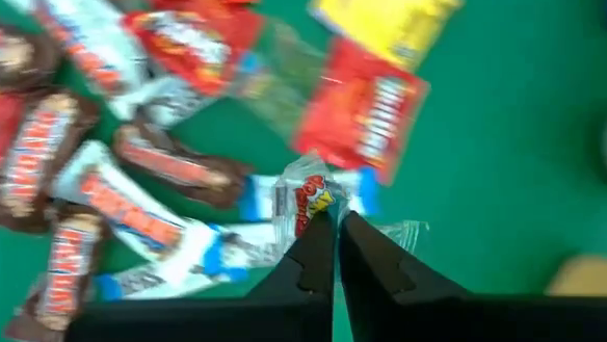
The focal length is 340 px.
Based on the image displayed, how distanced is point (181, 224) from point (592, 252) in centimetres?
32.0

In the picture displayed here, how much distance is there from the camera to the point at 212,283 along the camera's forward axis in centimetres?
22.7

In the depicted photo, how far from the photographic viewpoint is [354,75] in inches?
9.05

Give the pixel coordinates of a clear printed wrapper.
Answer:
(311,194)

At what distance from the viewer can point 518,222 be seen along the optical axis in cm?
26.2

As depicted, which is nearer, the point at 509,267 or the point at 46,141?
the point at 46,141

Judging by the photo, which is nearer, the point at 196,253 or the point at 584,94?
the point at 196,253

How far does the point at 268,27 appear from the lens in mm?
229

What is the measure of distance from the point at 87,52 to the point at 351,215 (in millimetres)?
194

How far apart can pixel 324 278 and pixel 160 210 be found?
17.3 centimetres

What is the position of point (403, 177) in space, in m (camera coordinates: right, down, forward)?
(0.074, 0.005, 0.249)

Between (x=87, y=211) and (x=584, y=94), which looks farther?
(x=584, y=94)

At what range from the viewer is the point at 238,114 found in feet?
0.757

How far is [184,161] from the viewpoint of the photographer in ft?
0.659

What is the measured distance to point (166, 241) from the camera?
8.35 inches

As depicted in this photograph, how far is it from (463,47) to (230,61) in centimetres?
17.0

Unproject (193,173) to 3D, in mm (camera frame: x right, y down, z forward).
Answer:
(-66, 1, 202)

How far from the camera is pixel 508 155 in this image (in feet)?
0.850
